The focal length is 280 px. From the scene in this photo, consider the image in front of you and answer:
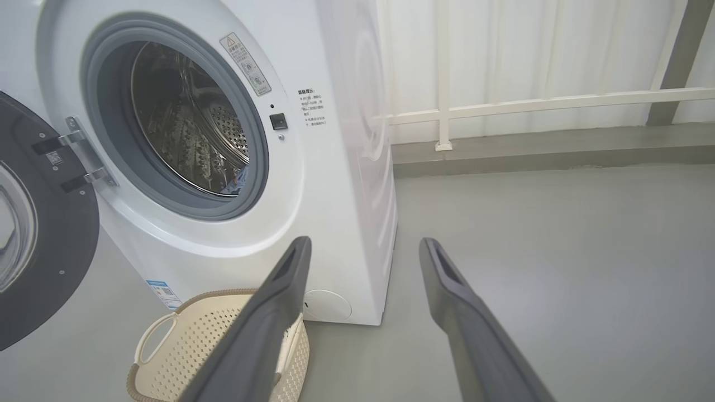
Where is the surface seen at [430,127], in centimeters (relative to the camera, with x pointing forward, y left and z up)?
(128.0, -35.1, 44.8)

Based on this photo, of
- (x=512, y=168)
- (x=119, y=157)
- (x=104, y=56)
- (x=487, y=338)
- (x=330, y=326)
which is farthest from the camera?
(x=512, y=168)

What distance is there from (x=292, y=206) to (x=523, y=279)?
0.564m

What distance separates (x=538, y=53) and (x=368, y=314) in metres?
1.191

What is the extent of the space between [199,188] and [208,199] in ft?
0.201

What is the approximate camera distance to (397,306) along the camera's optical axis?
2.143 ft

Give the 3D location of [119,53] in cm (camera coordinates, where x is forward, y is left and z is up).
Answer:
(40.9, 36.4, 26.2)

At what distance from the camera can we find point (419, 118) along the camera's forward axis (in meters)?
1.212

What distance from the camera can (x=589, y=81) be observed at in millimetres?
1057

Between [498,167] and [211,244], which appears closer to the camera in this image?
[211,244]

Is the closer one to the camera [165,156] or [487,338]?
[487,338]

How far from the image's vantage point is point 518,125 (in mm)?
1233

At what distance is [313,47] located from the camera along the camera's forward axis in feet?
1.036

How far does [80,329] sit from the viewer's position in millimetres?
765

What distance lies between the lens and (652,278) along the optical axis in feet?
1.904

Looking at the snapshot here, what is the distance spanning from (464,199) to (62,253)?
1.075 metres

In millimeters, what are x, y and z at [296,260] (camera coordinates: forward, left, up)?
(92, 20, -13)

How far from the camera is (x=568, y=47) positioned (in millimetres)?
1012

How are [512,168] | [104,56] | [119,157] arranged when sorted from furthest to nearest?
[512,168]
[119,157]
[104,56]

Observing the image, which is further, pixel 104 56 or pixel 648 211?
pixel 648 211

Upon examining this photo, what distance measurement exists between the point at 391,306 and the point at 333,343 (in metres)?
0.160

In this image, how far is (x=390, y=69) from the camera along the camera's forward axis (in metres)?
1.153

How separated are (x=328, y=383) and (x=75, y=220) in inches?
21.99
